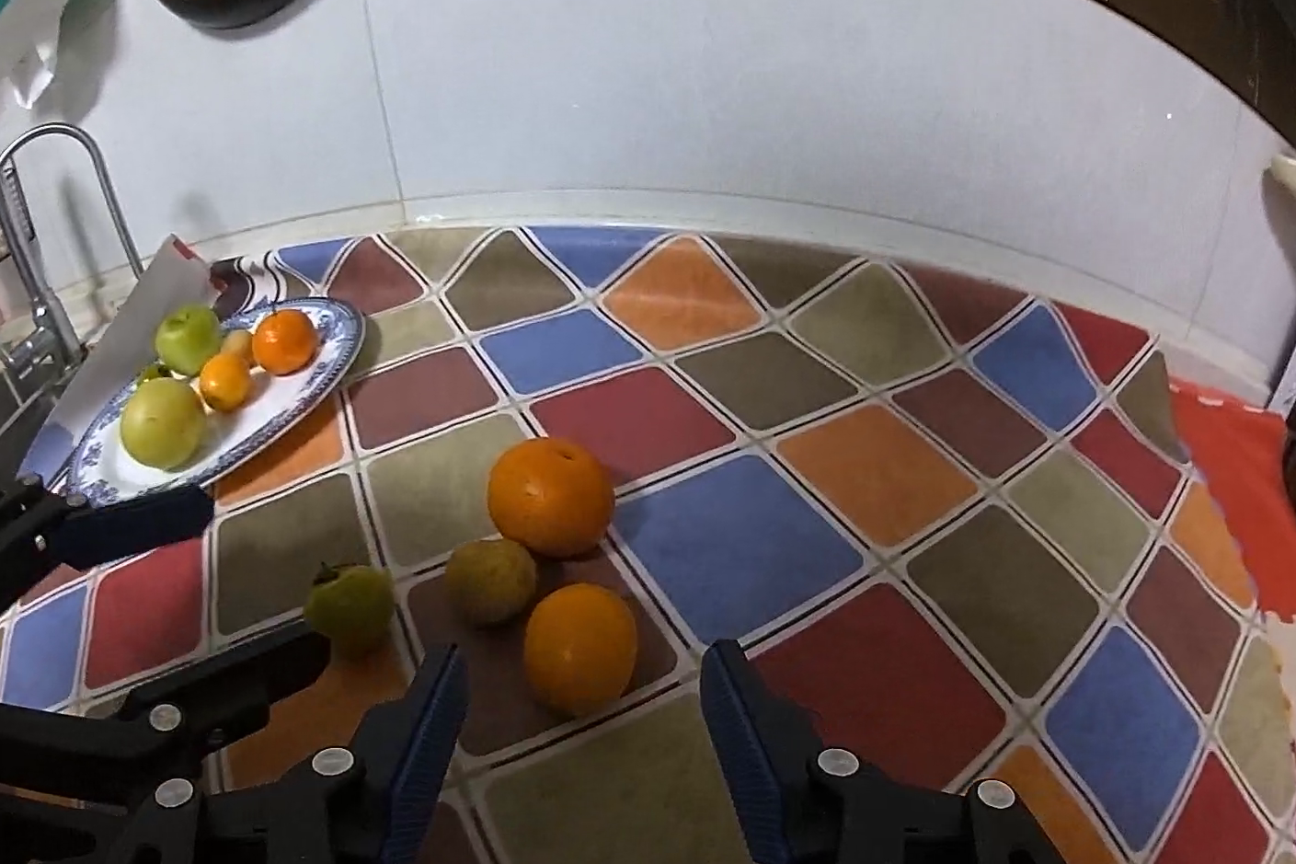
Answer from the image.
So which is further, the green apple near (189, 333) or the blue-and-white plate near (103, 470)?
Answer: the green apple
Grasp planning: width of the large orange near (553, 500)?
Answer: 42 mm
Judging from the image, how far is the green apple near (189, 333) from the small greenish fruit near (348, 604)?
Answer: 276 mm
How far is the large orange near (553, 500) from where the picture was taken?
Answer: 173 mm
